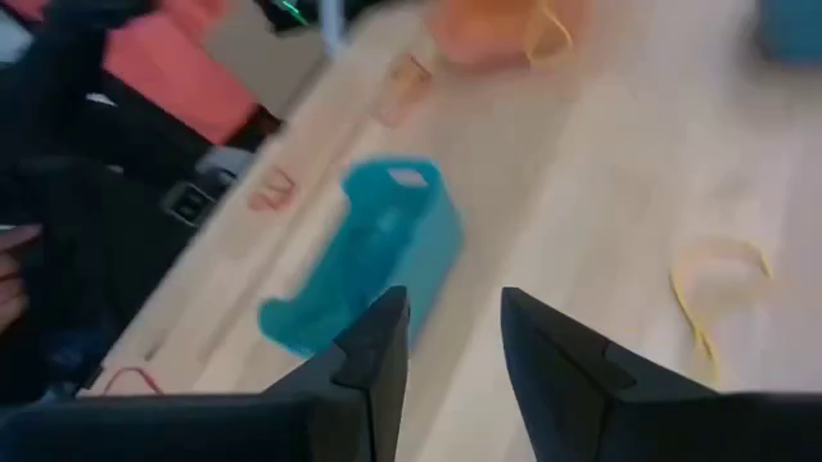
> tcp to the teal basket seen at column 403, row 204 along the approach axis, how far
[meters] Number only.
0.238
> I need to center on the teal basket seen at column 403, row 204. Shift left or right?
left
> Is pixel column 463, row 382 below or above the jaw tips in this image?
below
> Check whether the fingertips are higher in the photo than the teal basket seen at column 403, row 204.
no
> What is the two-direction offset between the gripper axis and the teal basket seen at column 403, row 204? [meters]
0.017 to the left, 0.043 down
